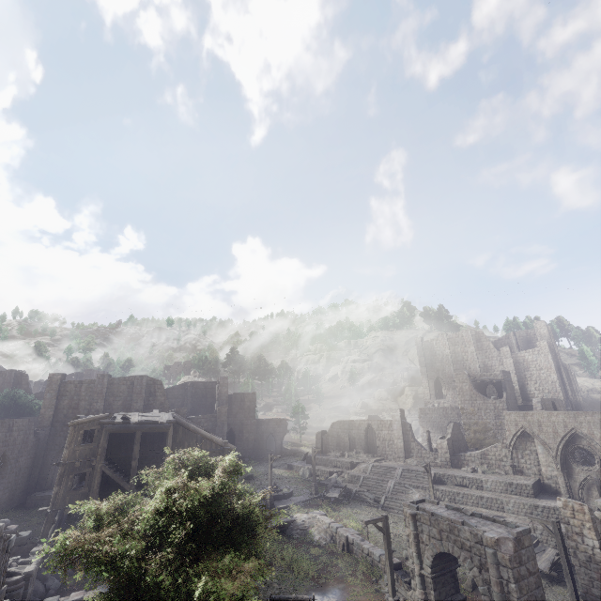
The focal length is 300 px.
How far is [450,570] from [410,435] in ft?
73.6

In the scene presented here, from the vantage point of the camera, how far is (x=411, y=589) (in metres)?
17.4

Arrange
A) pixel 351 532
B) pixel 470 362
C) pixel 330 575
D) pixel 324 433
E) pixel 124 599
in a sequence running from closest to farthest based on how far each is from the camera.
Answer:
pixel 124 599
pixel 330 575
pixel 351 532
pixel 324 433
pixel 470 362

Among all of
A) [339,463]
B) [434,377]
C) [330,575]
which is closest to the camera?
[330,575]

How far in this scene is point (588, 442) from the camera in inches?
1030

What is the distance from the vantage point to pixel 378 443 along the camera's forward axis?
135 ft

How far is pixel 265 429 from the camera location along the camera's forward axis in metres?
52.6

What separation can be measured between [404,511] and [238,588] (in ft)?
46.6

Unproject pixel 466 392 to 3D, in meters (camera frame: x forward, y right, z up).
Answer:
(43.84, 24.18, -13.36)

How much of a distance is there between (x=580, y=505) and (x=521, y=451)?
18.5 m

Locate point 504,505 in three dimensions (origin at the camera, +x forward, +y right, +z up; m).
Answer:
(25.67, 17.45, -17.53)

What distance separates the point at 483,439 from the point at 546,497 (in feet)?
50.3

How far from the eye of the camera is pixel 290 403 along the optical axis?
79250 millimetres

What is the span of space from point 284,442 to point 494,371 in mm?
41100

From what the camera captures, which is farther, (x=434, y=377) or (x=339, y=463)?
(x=434, y=377)

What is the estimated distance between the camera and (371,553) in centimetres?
2022

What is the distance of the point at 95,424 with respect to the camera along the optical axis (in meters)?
22.5

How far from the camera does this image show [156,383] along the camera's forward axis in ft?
124

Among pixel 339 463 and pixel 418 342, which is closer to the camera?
pixel 339 463

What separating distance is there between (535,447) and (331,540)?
2175cm

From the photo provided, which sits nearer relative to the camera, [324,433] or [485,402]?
[485,402]

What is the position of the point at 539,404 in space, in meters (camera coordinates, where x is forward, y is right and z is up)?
(31.09, 24.73, -10.74)

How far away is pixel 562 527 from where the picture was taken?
22.4m
